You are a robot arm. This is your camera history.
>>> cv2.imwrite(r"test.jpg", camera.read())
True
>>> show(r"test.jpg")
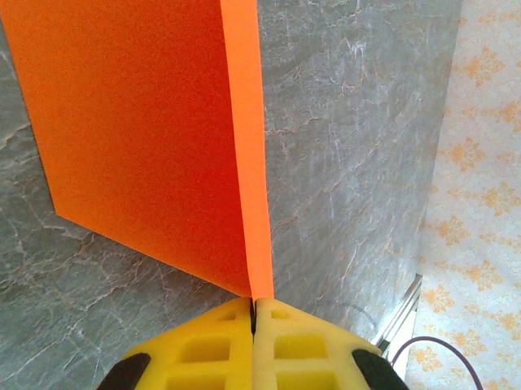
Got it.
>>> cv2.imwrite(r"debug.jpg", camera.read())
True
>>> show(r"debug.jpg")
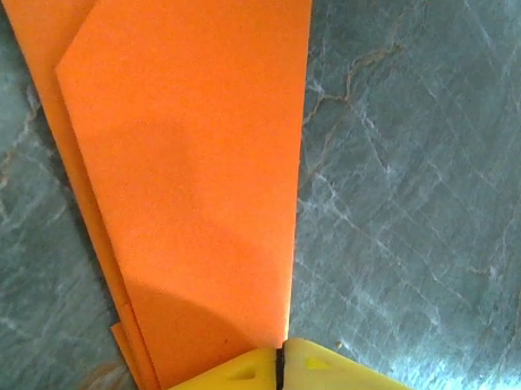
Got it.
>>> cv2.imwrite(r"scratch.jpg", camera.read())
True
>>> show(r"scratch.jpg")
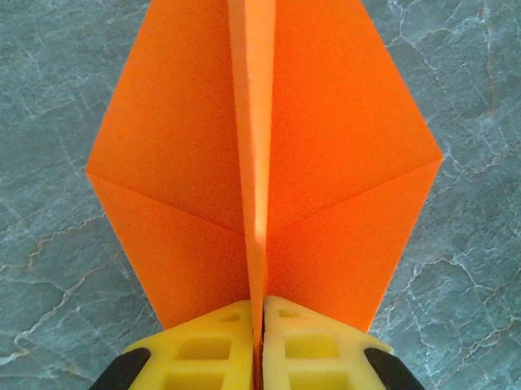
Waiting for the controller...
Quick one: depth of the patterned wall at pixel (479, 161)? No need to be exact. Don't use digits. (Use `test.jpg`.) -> fifty-four centimetres
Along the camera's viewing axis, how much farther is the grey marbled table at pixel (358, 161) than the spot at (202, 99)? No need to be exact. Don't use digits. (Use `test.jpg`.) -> twenty centimetres
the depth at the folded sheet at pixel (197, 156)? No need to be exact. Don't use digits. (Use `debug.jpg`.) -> nine centimetres
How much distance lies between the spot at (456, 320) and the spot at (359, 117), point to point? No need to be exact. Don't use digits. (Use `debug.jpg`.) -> seven centimetres
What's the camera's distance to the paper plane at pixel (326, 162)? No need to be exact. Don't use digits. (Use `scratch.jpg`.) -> nine centimetres
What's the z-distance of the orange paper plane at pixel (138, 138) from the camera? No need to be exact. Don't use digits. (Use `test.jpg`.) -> seven centimetres
